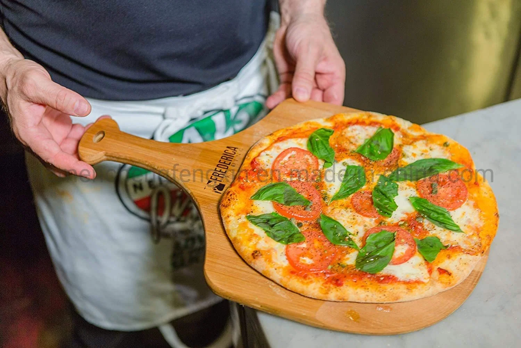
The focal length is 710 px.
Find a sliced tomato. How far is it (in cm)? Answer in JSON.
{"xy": [444, 190], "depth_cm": 80.9}
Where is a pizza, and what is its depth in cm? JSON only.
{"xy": [359, 210], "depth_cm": 79.8}
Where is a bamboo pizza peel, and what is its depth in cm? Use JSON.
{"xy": [222, 255], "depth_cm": 75.2}
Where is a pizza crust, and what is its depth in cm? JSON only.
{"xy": [370, 285], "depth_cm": 72.2}
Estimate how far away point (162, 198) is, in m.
1.045
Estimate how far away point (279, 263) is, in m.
0.737
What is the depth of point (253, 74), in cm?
106.3
